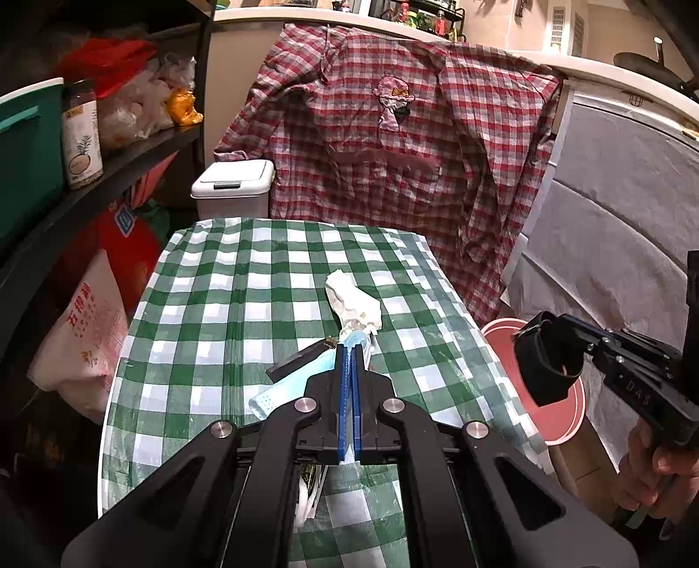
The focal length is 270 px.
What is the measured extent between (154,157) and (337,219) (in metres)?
0.583

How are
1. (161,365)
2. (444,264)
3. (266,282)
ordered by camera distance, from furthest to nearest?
1. (444,264)
2. (266,282)
3. (161,365)

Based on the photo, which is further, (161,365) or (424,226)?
(424,226)

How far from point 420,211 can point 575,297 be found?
1.541 ft

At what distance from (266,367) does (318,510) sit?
0.500 ft

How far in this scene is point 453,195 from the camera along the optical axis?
64.2cm

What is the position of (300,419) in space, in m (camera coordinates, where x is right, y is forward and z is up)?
(-0.015, 0.071, -0.039)

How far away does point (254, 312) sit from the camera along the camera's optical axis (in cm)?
31.3

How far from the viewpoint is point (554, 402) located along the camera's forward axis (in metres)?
0.149

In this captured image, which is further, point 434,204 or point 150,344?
point 434,204

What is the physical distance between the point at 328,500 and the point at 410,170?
0.710m

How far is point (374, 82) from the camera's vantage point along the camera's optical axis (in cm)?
56.8

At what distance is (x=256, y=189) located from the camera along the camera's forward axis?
21.94 inches

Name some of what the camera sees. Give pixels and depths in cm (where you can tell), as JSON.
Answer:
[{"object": "crumpled white tissue", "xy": [356, 306], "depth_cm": 30.4}, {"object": "light blue face mask", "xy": [283, 389]}, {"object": "red plaid shirt", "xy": [392, 144], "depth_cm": 64.3}, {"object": "white lidded bin", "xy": [236, 188], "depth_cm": 54.0}, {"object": "grey cover", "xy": [611, 209]}, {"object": "green checked table", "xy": [227, 306], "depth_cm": 31.2}]

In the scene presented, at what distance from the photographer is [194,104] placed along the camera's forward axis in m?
0.531

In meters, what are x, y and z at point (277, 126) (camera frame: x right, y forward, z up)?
(-0.205, 0.641, 0.443)

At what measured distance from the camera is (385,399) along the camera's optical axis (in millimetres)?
81

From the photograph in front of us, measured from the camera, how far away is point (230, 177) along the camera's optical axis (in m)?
0.568
